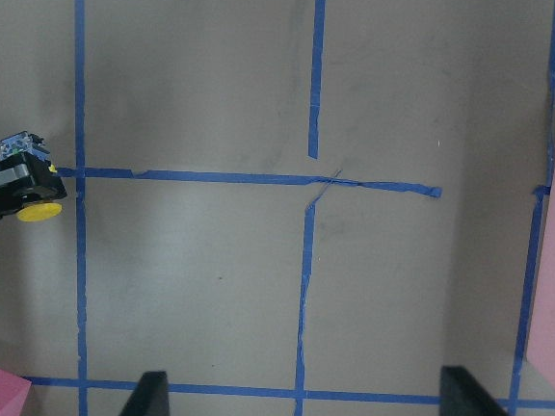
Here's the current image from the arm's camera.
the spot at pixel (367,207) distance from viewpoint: 471 mm
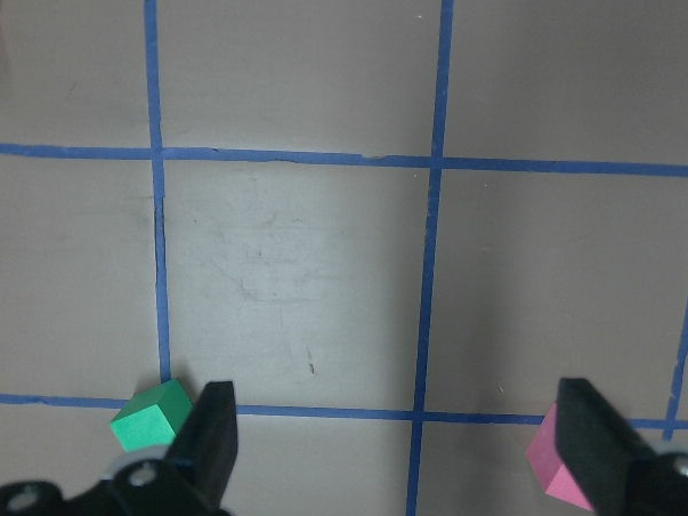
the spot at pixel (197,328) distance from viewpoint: 494 mm
